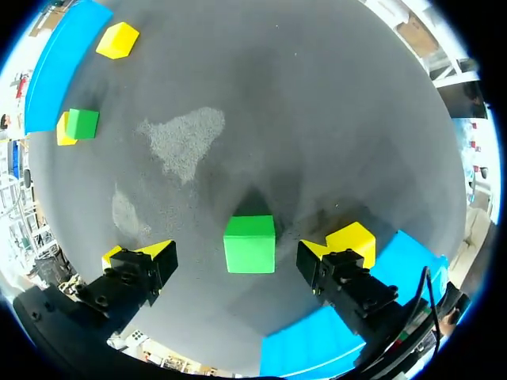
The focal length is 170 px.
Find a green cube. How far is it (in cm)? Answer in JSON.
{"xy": [249, 243], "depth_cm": 8.7}
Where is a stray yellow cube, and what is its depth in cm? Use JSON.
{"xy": [352, 237], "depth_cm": 9.3}
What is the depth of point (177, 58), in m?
0.10
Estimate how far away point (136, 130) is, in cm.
11.3
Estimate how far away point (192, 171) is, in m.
0.11
